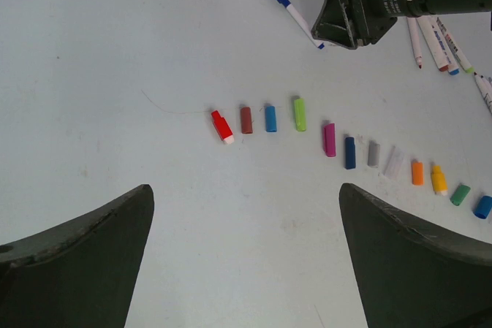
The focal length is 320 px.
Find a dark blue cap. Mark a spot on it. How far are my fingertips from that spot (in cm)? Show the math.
Where the fingertips would meet: pixel (246, 190), depth ≈ 14.9 cm
Dark blue cap: pixel (487, 201), depth ≈ 43.4 cm
Ahead = object depth - fingertip depth = 43.4 - 14.9 = 28.5 cm
Right of the fingertips ≈ 33.1 cm
Down from the fingertips ≈ 5.0 cm
Straight-line distance = sqrt(ahead^2 + right^2 + down^2) = sqrt(28.5^2 + 33.1^2 + 5.0^2) = 44.0 cm
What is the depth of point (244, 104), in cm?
38.0
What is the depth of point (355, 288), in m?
0.375
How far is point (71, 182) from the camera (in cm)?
31.9
